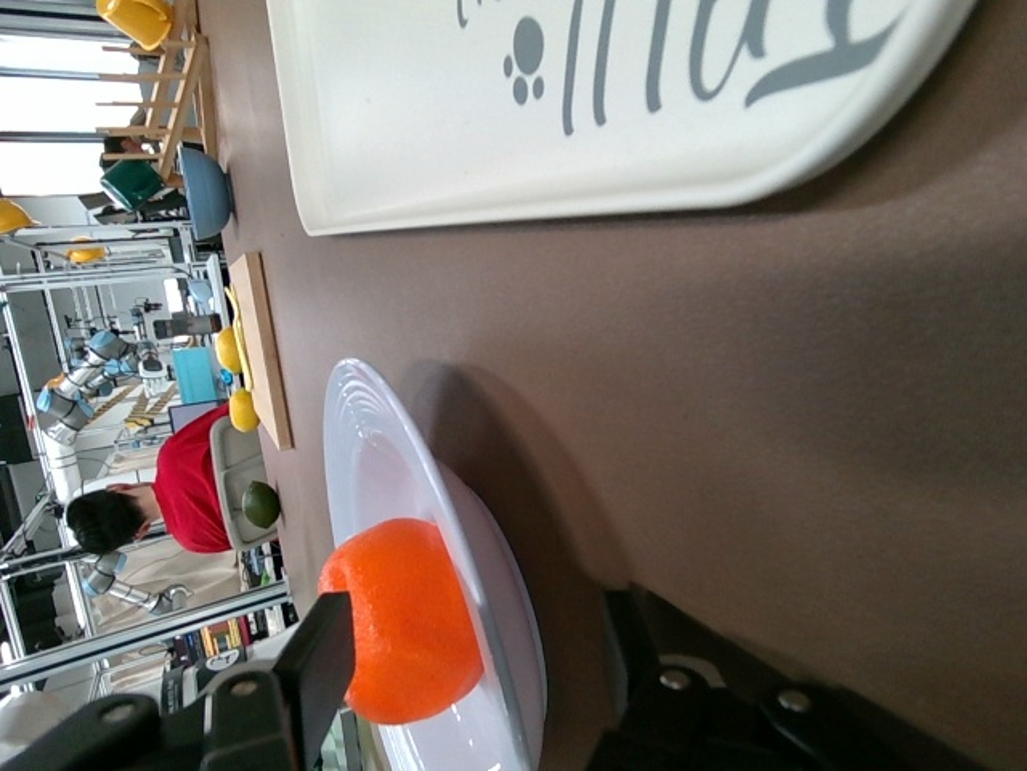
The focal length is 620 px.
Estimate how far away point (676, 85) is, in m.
0.11
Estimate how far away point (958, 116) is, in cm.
7.3
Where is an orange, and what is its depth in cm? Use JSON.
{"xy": [419, 657], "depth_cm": 19.9}
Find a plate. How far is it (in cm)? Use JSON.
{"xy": [382, 474], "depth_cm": 27.7}
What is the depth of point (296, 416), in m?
0.69
